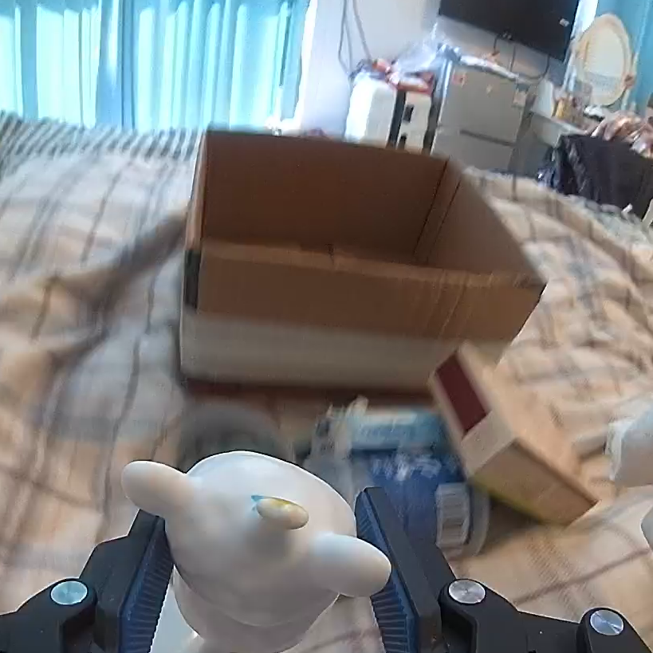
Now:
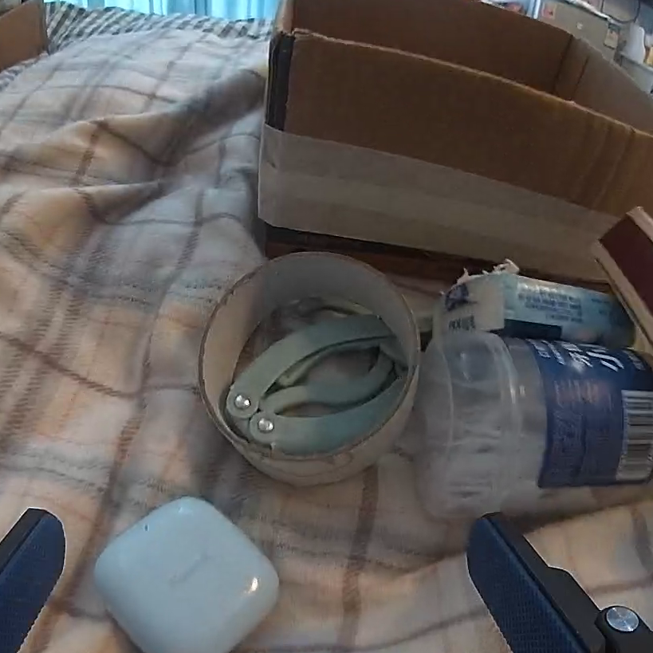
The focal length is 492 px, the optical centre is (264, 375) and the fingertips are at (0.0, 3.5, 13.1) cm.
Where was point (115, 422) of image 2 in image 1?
[90, 527]
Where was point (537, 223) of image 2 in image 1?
[394, 354]
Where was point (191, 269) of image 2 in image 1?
[134, 412]
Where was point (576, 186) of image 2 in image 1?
[423, 326]
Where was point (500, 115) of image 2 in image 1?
[357, 288]
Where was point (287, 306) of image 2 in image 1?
[206, 435]
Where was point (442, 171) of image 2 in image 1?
[314, 332]
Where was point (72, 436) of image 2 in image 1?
[61, 539]
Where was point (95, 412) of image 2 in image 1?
[75, 521]
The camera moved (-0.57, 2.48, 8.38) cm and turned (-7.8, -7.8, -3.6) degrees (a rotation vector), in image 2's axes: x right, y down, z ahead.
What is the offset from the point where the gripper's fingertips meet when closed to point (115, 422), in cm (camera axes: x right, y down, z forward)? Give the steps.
Same point in image 1: (90, 527)
Lens distortion: too large to triangulate
Depth ~ 18.7 cm
Right of the camera ~ -5.9 cm
Down from the camera ~ 1.9 cm
Offset = (right, down, depth) - fingertips = (-5.9, 1.9, 18.7) - (0.0, 3.5, 13.1) = (-5.9, -1.6, 5.6) cm
Between the fingers? no
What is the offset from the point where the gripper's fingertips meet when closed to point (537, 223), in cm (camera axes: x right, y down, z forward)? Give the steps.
Same point in image 1: (394, 354)
Lens distortion: too large to triangulate
Depth ~ 18.8 cm
Right of the camera ~ 12.2 cm
Down from the camera ~ -6.8 cm
Offset = (right, down, depth) - fingertips = (12.2, -6.8, 18.8) - (0.0, 3.5, 13.1) = (12.2, -10.3, 5.7) cm
Between the fingers? no
